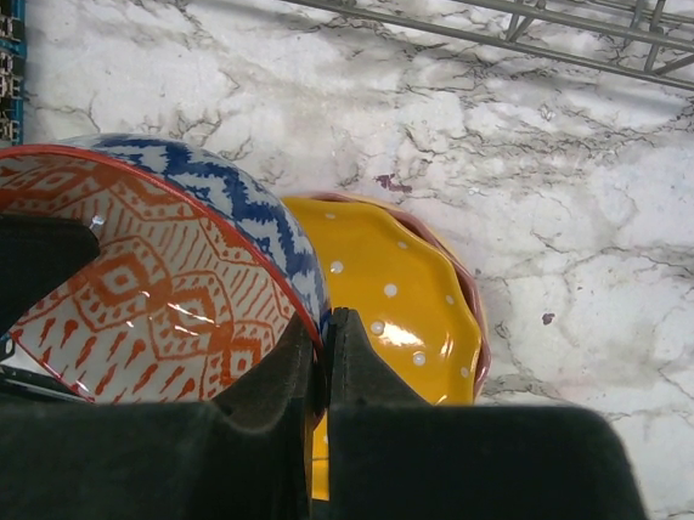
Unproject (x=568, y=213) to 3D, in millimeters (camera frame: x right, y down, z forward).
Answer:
(151, -32, 323)

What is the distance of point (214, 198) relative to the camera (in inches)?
4.17

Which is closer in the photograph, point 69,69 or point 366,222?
point 366,222

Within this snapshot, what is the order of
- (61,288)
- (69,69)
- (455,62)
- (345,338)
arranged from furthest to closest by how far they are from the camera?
(69,69)
(455,62)
(61,288)
(345,338)

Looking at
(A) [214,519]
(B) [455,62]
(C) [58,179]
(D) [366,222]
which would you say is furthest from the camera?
(B) [455,62]

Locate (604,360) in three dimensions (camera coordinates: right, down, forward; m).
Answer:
(0.187, 0.073, 0.340)

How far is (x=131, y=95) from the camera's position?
0.33m

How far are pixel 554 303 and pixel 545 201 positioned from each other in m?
0.07

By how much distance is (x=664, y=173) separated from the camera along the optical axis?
0.31 meters

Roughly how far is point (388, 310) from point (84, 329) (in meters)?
0.17

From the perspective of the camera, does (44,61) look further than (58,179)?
Yes

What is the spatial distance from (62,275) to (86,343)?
0.03 meters

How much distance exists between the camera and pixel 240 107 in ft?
1.08

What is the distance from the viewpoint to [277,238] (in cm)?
11.4

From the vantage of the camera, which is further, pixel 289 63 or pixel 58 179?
pixel 289 63

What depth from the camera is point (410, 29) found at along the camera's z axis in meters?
0.31

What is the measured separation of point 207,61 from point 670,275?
13.83 inches

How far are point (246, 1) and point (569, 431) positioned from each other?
1.138 ft

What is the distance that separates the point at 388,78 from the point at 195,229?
0.651ft

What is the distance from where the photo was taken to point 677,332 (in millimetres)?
332

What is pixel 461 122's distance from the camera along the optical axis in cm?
31.7

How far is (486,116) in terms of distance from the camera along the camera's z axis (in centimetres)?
31.5

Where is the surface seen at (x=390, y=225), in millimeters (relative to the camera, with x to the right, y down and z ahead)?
(25, -20, 276)
